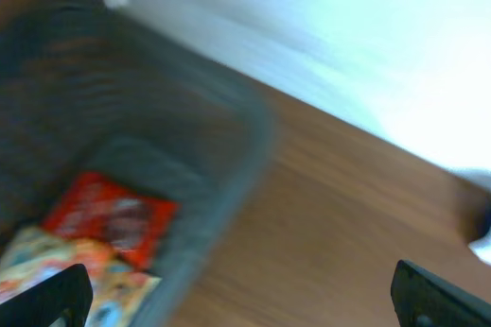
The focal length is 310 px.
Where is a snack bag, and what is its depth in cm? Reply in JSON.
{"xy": [103, 213], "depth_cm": 46.9}
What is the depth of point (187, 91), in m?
0.338
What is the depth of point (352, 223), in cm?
56.5
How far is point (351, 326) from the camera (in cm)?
50.1
